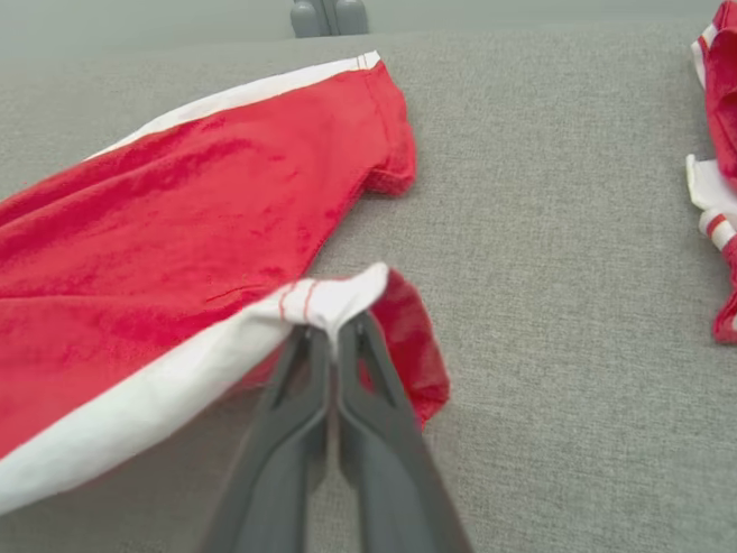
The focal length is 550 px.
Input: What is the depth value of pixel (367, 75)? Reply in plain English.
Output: About 37.8 cm.
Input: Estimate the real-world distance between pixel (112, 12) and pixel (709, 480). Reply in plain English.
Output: Close to 95.2 cm.
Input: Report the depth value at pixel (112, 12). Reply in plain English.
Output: About 83.6 cm from the camera.
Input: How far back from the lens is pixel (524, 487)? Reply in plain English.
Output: 22.2 cm.
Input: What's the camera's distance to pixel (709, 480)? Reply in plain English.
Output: It's 21.4 cm away.
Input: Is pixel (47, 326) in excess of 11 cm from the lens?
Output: Yes.
